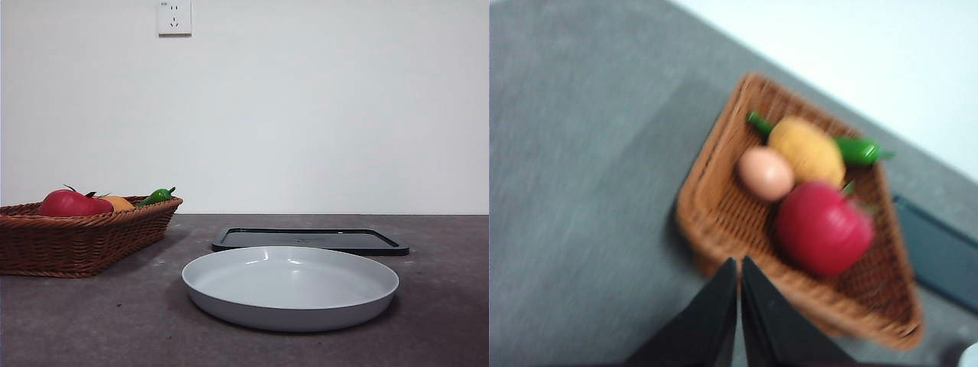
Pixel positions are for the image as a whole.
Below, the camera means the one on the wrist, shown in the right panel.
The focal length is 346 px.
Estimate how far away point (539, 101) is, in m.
0.307
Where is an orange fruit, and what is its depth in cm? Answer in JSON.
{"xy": [808, 150], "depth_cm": 35.0}
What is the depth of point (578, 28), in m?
0.427
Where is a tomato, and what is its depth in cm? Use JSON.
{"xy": [823, 227], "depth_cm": 25.8}
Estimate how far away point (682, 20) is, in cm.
62.1
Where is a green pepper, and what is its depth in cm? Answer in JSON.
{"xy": [860, 149], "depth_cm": 40.2}
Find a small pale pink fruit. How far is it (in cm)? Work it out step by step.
Position in the image: (766, 174)
Edges: (748, 190), (780, 157)
Size in the image = √((780 − 748)² + (190 − 157)²) = 46 px
Real size ≈ 4.5 cm
Depth = focal length × real size / size in the image = 346 × 4.5 / 46 = 33.8 cm
